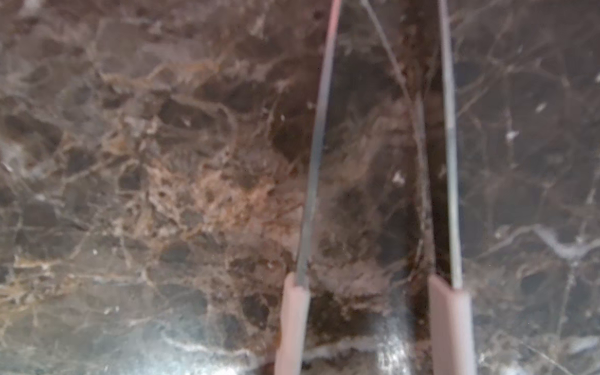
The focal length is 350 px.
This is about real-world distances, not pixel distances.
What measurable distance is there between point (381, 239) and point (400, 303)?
0.018 m

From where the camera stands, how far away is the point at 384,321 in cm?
9.5

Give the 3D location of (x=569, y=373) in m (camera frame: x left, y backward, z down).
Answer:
(-0.076, -0.098, 0.049)

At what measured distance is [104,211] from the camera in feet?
0.293

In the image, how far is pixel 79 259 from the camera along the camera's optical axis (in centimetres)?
9.1

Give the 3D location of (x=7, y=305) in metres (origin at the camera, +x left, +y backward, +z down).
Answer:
(0.085, -0.092, 0.032)

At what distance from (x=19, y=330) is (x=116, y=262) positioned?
0.124 feet

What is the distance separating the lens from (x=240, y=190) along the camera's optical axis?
0.089 meters

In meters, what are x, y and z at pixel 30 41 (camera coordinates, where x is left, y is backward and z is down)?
(0.065, -0.084, -0.033)

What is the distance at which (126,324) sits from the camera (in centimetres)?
9.4

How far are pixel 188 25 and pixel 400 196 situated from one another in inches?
2.53

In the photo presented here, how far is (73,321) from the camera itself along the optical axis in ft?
0.306

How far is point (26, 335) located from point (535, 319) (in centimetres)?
14.5

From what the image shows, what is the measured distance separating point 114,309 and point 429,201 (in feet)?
0.297

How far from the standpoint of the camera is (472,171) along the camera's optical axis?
3.53 inches

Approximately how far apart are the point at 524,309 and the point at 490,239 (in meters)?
0.022

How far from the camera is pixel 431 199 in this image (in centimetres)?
9.0

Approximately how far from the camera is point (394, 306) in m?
0.094
